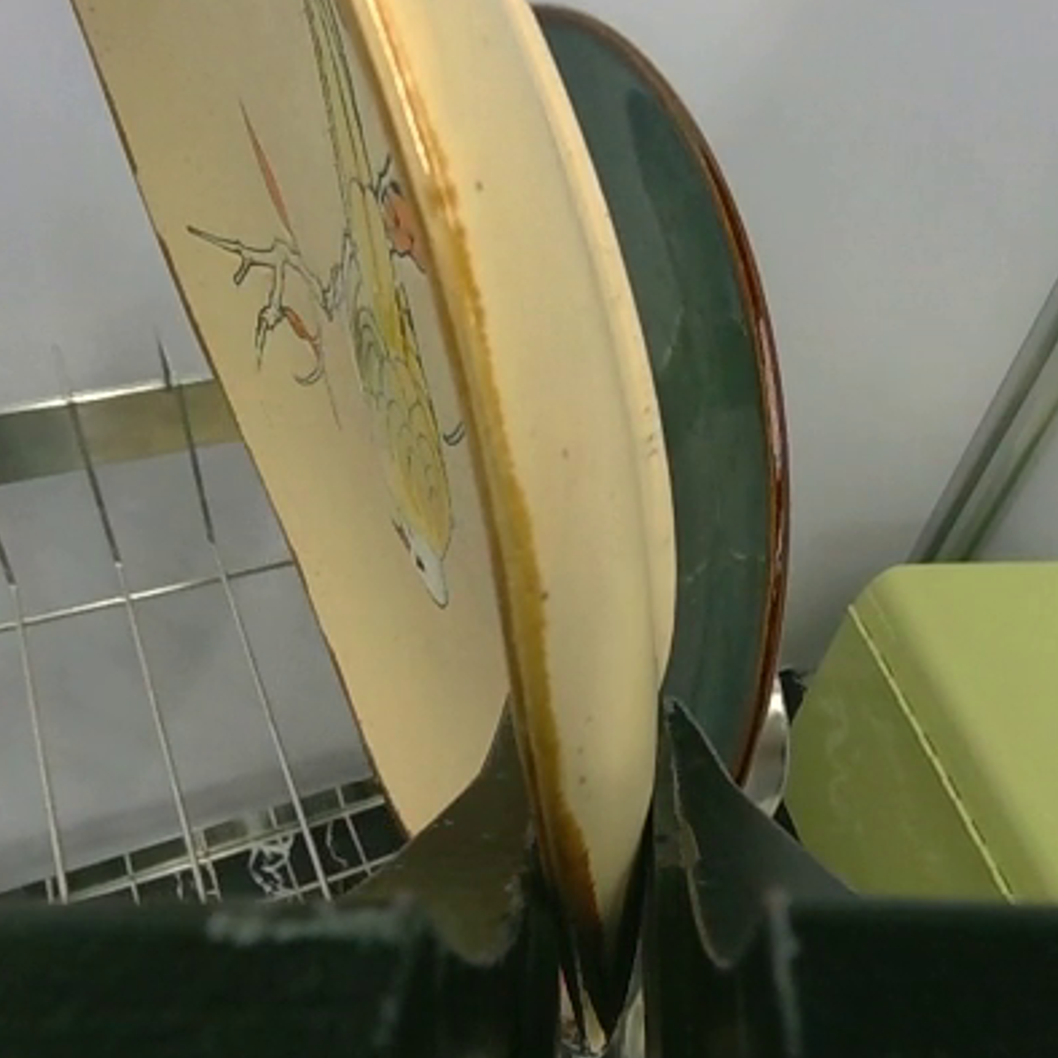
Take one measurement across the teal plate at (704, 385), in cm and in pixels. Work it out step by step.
Real span ≈ 11.8 cm
Edge pixels: (631, 50), (757, 726)
Span in pixels = √((757 - 631)² + (726 - 50)²) = 688 px
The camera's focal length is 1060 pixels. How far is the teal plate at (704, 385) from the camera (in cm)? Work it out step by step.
Distance from the camera = focal length × real span / span in pixels = 1060 × 11.8 / 688 = 18.2 cm
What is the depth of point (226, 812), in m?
0.60
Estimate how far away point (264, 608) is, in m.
0.49
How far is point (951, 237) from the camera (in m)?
0.51
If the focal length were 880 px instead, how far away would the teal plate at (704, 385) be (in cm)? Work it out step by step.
Distance from the camera = focal length × real span / span in pixels = 880 × 11.8 / 688 = 15.1 cm
